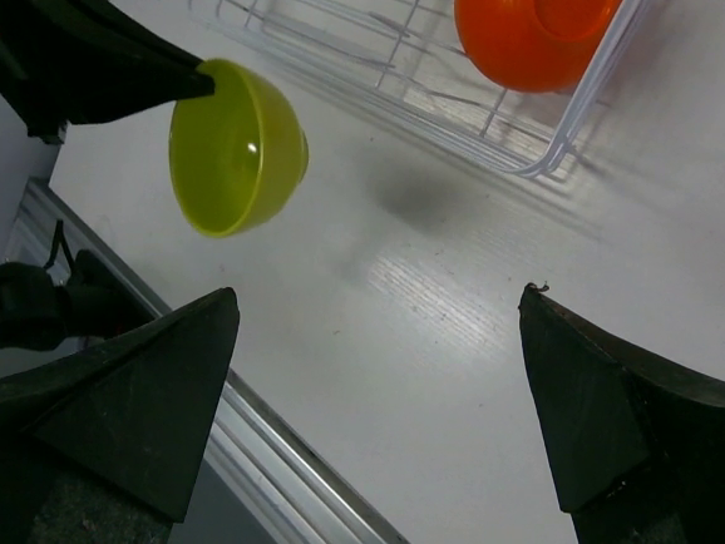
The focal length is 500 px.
To set a cup down right next to the lime bowl located at (237, 139), which side of the image should it go on, right or left?
(a) right
(b) left
b

Drag the lime bowl located at (237, 139) horizontally toward the nearest side edge of the frame. Which of its sides is at the back, left or right?
(a) left
(b) right
b

Would cropping away the left half of the photo leave the orange bowl located at (538, 4) in it?
(a) yes
(b) no
a

